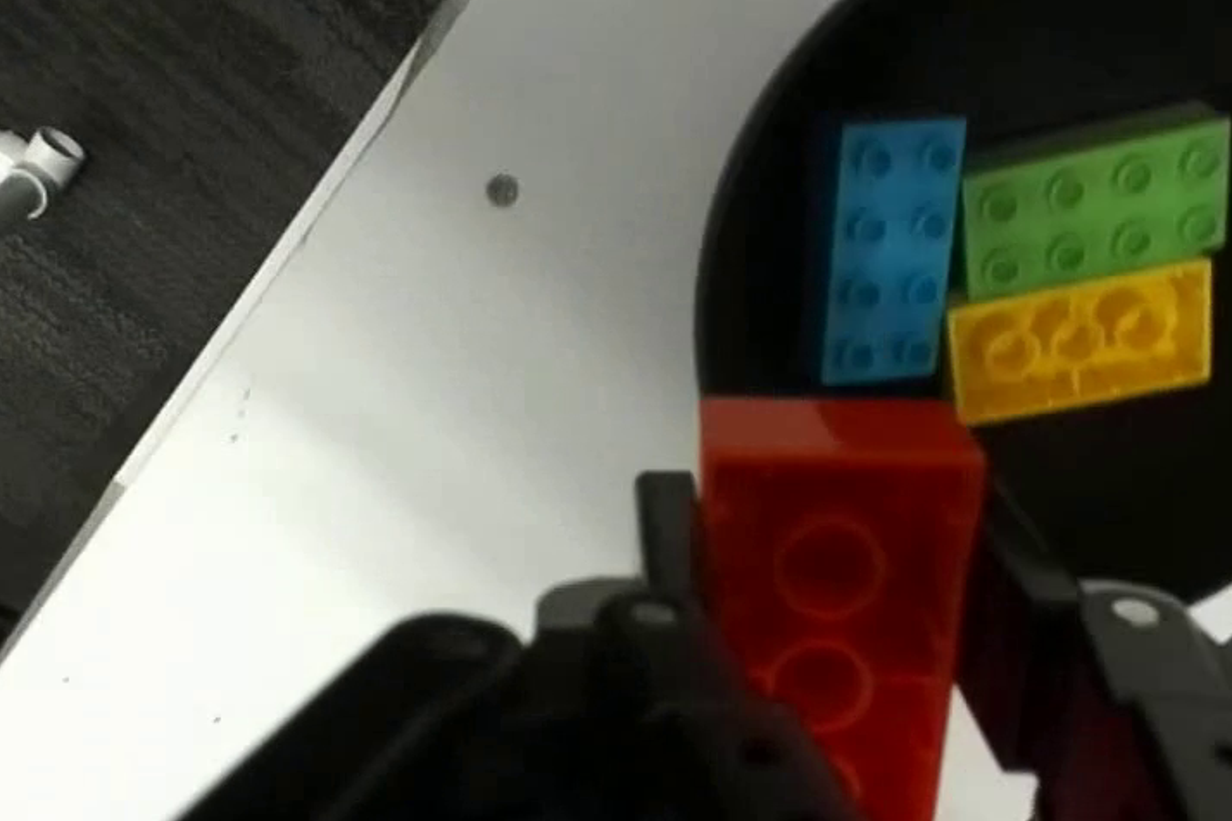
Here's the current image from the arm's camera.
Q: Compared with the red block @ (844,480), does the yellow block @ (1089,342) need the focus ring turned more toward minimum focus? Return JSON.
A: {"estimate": "no"}
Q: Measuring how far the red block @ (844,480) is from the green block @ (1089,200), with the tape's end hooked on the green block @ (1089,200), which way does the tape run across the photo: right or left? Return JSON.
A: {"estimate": "left"}
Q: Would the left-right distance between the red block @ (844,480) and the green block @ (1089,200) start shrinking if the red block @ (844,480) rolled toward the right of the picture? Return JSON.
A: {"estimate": "yes"}
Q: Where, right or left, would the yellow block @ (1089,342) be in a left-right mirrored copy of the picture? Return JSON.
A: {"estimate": "left"}
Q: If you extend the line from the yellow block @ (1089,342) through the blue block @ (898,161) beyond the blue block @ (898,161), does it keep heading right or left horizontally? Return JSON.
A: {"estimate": "left"}
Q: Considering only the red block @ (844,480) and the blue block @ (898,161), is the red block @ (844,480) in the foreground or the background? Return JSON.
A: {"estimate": "the foreground"}
